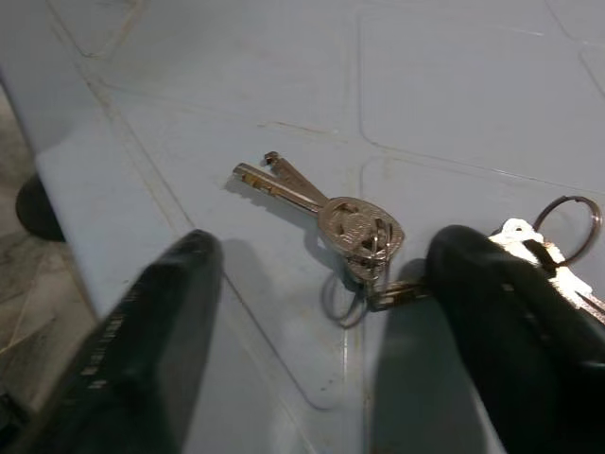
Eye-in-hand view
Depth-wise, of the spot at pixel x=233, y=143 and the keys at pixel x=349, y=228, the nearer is the keys at pixel x=349, y=228.
